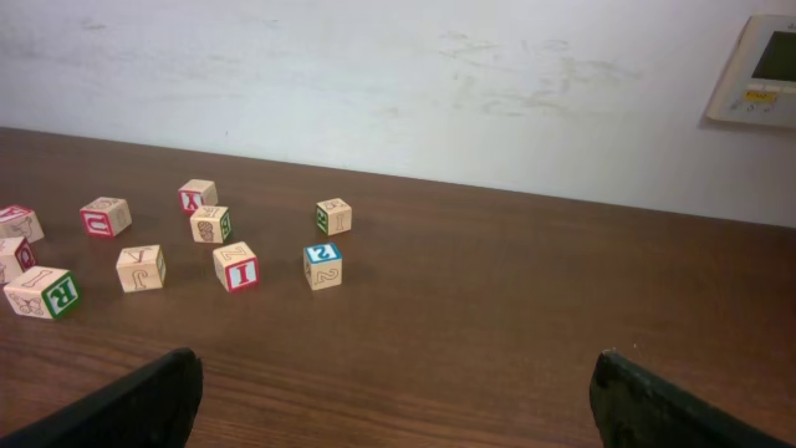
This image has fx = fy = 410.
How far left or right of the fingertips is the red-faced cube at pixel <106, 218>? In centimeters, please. Just about 30.5 centimeters left.
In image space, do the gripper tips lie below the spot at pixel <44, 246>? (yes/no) Yes.
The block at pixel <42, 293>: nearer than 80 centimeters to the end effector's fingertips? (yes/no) yes
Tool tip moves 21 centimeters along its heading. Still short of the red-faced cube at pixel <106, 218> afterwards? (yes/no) yes
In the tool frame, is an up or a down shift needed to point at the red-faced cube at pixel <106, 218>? Move the gripper down.
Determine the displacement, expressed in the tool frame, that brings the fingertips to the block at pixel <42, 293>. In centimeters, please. It's 27.5 centimeters left, 10.8 centimeters down and 18.6 centimeters forward.
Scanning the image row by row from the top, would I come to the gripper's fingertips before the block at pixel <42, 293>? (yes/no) No.
